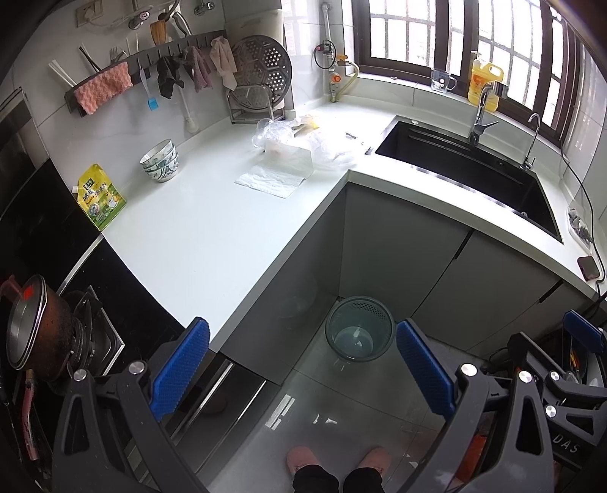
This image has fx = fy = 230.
Checking: how far is the perforated wastebasket at (358, 329) from my camera right now in cm?

103.1

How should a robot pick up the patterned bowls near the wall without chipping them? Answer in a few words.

Grip the rim gently, keeping them upright

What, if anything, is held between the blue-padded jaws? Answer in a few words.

Nothing, the jaws are open and empty

Would you say the tabletop at (197, 235) is behind the white paper sheet at (272, 178), depth-wise, from the camera's view? Write 1 for yes and 0 for no.

0

How far back from the lens is the glossy grey floor at (342, 410) in cm?

83.7

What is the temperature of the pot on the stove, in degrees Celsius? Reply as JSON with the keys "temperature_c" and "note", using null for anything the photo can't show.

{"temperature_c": null, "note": "The photo can't show how hot the pot is."}

